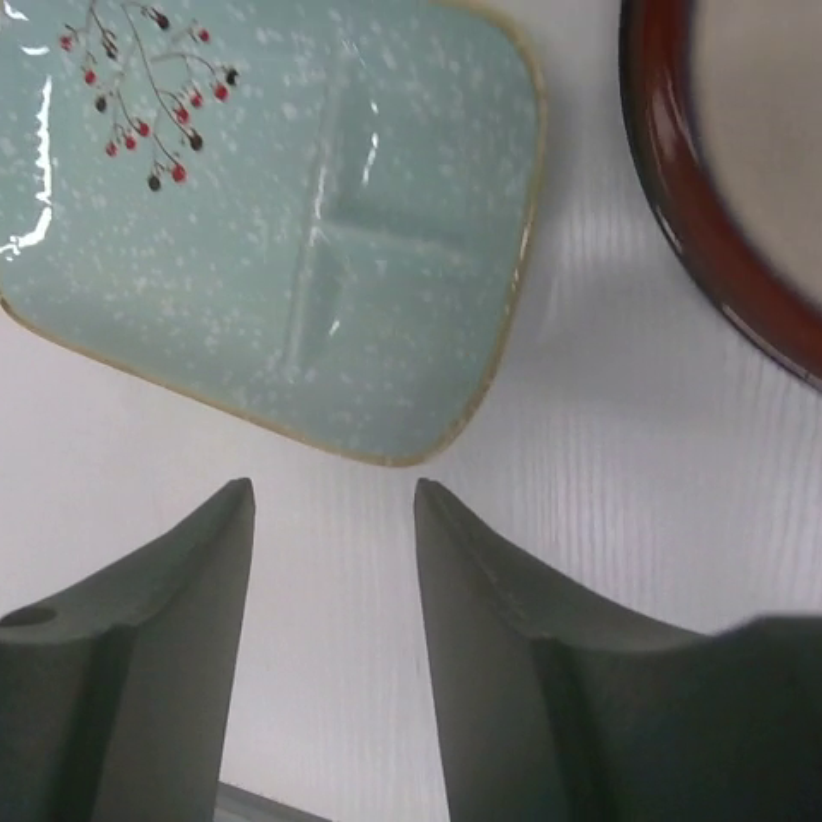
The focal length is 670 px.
### How far is the teal dish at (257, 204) displaced sideways from the gripper fingers? Measure in centimeters.
left: 2.5 cm

### The plate at (749, 98) is to the right of the end effector, true?
yes

### How far forward along the gripper's pointing direction does the plate at (749, 98) sit relative to the gripper's fingertips? Measure in centimeters.
8.3 cm

### How far forward must the end effector still travel before its fingertips draw level with the teal dish? Measure in centimeters.
12.2 cm

